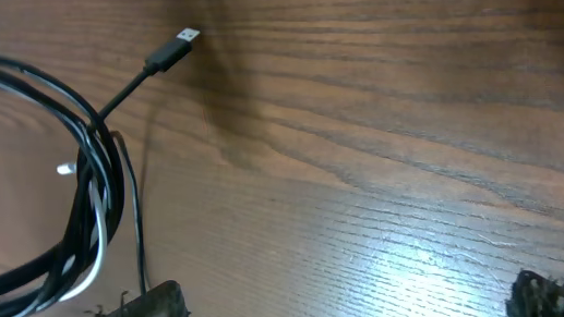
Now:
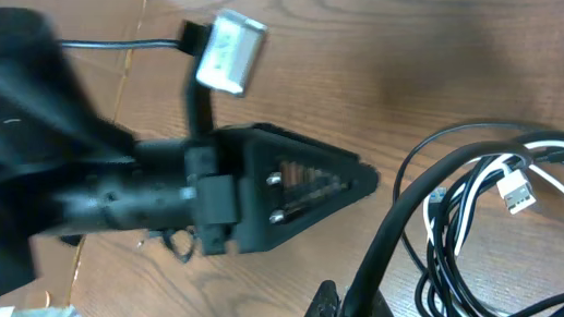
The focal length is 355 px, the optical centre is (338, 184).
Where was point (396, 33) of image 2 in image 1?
out of view
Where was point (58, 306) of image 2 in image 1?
out of view
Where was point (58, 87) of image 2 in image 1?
moved
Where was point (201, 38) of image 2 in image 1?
moved
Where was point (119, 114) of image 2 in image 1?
out of view
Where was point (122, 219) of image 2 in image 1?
out of view
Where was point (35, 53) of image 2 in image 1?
moved
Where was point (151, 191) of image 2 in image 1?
out of view
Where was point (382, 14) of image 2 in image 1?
out of view
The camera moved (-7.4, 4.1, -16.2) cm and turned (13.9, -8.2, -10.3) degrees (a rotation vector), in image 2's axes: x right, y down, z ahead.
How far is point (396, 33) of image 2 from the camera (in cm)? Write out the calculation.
Match in image 1: out of view, so can't triangulate
Depth by eye ≈ 41.7 cm
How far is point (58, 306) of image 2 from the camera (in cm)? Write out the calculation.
Match in image 1: out of view, so can't triangulate
Depth by eye ≈ 86.1 cm
